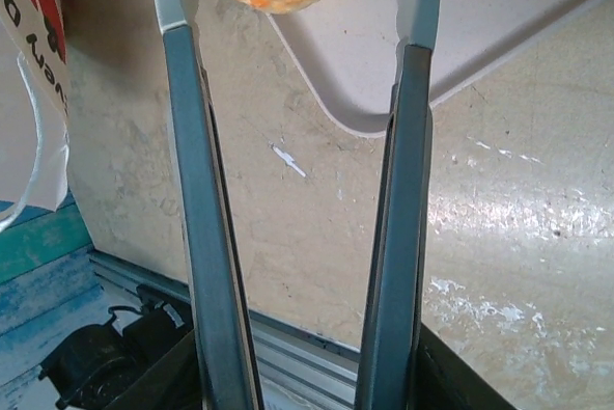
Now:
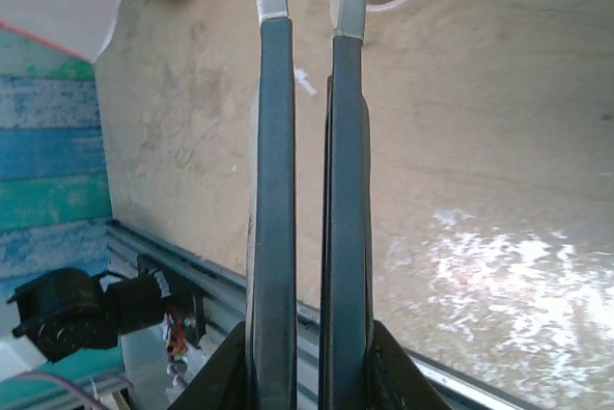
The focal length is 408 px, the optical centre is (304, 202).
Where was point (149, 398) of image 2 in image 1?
hidden
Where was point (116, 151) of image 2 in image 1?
[85, 189]
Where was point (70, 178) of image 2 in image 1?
[39, 219]
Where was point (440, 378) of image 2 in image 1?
hidden
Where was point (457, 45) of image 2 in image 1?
[434, 162]
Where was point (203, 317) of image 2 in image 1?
hidden
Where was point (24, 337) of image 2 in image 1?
[69, 407]
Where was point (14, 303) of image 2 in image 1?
[45, 378]
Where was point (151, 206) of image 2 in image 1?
[141, 244]
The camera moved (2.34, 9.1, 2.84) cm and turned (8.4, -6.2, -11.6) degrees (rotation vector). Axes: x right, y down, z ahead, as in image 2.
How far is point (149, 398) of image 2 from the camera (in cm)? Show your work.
In image 1: hidden, so can't triangulate
Estimated depth: about 65.8 cm
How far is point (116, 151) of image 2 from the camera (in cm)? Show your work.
In image 1: (85, 189)
Lens distortion: small
Corrected for the turn = (85, 189) rotated by (-8.4, 6.2, 11.6) degrees = (140, 210)
Parallax in y = 210 - 151 = 59 px
Pixels from centre = 210 - 202 = 8 px
Depth = (focal length * move down - pixels from centre * move ahead) / parallax = (408 * 9.1 - 8 * 2.84) / 59 = (3712.8 - 22.72) / 59 = 3690.08 / 59 = 62.5 cm
